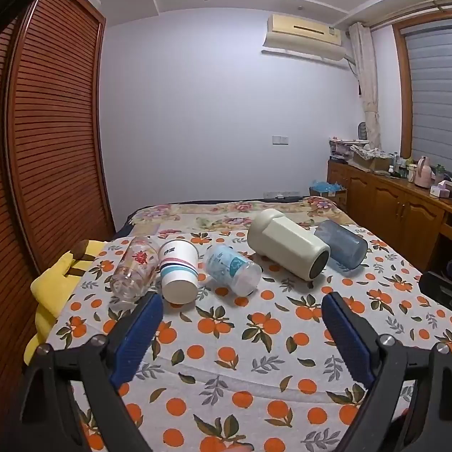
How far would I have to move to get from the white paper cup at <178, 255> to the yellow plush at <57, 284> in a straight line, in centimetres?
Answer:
I'd say 39.6 centimetres.
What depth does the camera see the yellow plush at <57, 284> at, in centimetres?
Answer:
Approximately 39.6 centimetres.
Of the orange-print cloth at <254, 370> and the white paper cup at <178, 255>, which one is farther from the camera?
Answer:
The white paper cup is further away.
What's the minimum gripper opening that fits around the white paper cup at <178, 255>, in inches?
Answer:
Approximately 2.1 inches.
